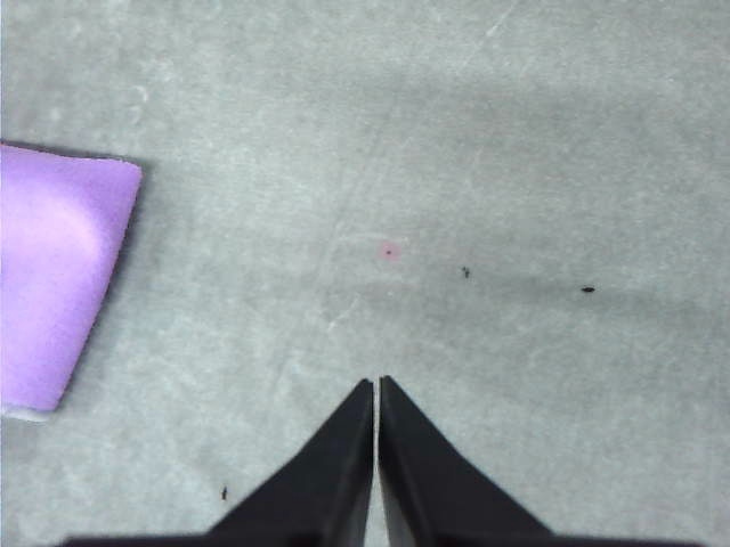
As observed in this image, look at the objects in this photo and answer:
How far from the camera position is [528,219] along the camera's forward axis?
0.773ft

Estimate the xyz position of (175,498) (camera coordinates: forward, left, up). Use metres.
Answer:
(0.237, 0.091, -0.103)

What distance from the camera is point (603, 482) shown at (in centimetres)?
21.2

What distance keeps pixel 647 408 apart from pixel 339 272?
5.68 inches

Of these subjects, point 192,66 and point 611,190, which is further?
point 192,66

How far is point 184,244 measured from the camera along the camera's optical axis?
10.16 inches

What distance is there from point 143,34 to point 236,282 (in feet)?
0.50

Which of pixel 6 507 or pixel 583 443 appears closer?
pixel 583 443

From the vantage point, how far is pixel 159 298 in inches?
10.04

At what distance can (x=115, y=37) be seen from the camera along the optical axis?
28.6cm

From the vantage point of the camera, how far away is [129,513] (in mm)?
239

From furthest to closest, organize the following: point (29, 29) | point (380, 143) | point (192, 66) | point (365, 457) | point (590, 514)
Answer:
point (29, 29) → point (192, 66) → point (380, 143) → point (590, 514) → point (365, 457)

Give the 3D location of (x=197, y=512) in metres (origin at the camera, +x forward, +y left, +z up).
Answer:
(0.234, 0.080, -0.109)

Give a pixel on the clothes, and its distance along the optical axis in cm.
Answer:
(51,275), 25.1 cm

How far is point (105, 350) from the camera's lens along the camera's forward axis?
0.834 ft

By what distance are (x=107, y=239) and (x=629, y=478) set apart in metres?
0.25

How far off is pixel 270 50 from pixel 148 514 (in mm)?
234

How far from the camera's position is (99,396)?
9.88 inches
